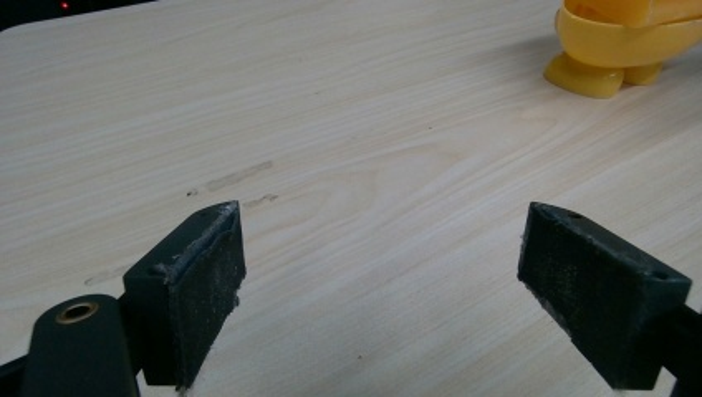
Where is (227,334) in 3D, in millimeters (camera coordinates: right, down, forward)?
(-51, 57, 149)

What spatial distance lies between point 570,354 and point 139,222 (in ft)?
0.689

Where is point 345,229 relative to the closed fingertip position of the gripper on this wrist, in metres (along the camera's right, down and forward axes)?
(-0.013, 0.009, 0.072)

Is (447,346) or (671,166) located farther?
(671,166)

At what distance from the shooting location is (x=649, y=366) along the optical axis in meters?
0.068

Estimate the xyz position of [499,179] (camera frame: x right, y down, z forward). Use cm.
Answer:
(8.7, -1.1, 20.7)

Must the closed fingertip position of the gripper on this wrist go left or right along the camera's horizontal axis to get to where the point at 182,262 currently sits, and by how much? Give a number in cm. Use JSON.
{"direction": "left", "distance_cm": 4.2}

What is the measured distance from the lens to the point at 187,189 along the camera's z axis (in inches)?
7.97

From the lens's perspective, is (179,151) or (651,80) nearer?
(179,151)

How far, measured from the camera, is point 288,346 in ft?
0.478

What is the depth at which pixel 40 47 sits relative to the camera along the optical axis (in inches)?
12.37

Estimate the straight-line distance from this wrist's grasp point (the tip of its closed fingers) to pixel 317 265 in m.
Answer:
0.068

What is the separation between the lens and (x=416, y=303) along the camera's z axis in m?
0.158

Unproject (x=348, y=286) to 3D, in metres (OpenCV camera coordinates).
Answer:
(0.000, 0.041, 0.163)

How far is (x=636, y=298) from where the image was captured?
6.5cm

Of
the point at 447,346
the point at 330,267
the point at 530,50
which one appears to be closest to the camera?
the point at 447,346

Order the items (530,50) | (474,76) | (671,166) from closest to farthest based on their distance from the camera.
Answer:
(671,166) → (474,76) → (530,50)

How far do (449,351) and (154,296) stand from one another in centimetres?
11.9

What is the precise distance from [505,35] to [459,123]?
0.481ft

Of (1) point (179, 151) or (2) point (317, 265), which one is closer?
(2) point (317, 265)

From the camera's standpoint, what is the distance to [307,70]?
0.939 ft

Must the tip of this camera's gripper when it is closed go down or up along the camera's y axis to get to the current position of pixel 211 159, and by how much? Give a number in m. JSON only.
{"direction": "up", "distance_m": 0.030}

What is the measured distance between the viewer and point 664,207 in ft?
0.634

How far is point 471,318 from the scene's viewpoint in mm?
153

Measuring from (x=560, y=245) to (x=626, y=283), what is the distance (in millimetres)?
18

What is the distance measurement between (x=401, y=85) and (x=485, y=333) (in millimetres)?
189

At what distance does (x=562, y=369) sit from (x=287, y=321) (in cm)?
11.2
